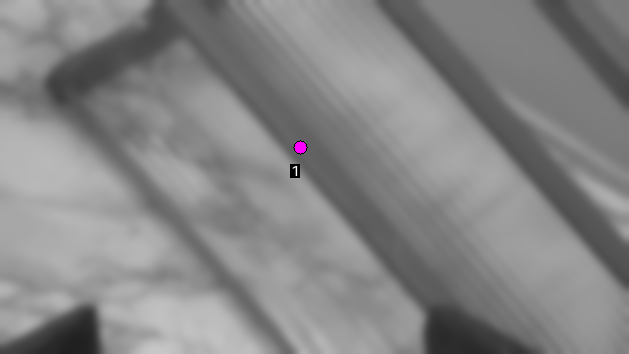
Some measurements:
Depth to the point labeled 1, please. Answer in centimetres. about 29.9 centimeters
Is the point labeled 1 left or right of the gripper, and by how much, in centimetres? 1.6 centimeters right
